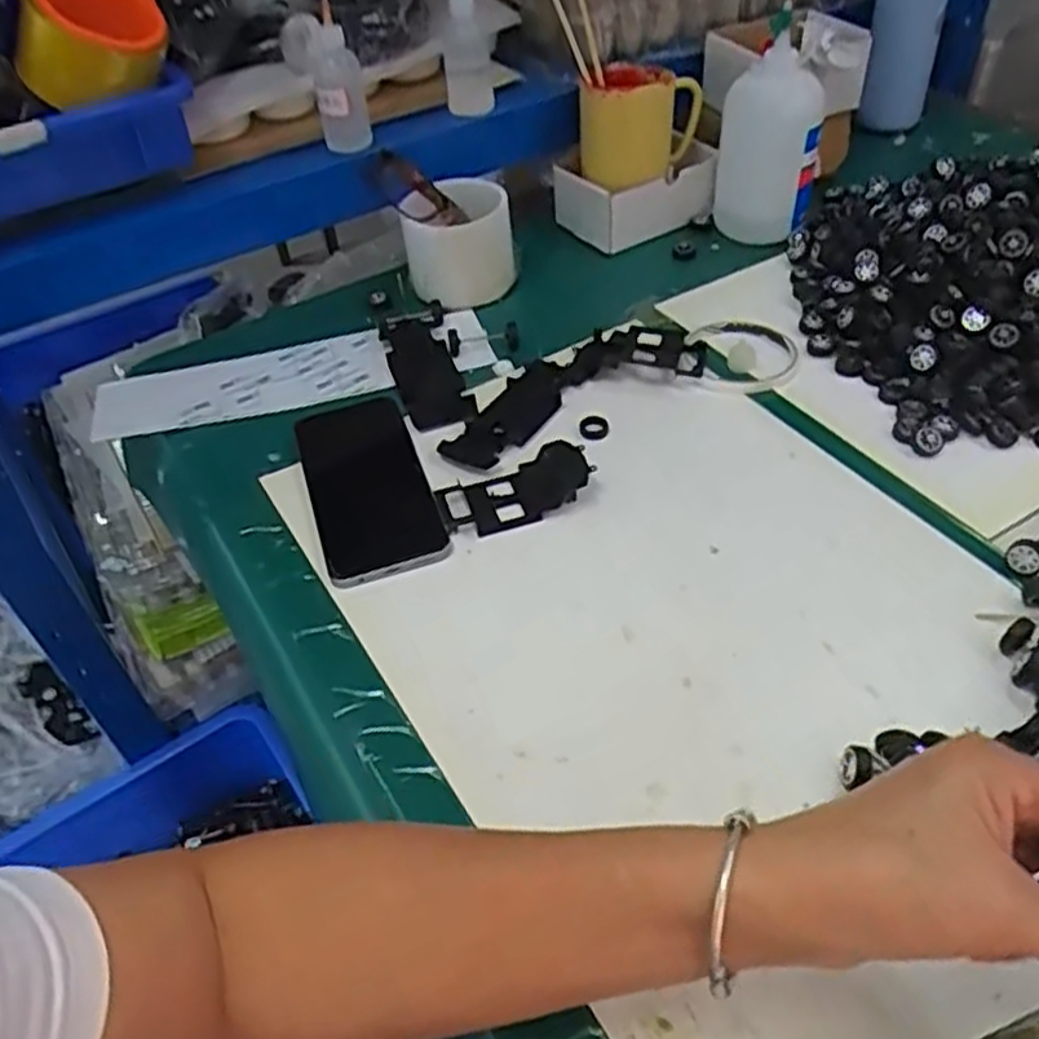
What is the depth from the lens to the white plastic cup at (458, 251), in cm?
70.6
